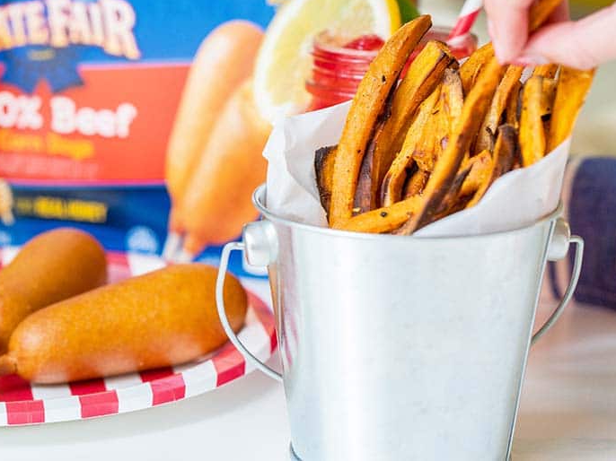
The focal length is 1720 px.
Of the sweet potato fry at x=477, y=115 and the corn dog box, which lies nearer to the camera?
sweet potato fry

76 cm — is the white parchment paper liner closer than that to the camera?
Yep

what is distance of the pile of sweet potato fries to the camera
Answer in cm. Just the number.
58.1

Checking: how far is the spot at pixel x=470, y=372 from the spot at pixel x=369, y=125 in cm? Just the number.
9.1

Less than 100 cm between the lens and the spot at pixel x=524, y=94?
Yep

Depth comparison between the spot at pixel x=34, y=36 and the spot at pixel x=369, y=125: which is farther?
spot at pixel x=34, y=36

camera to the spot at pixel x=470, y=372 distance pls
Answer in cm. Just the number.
56.8

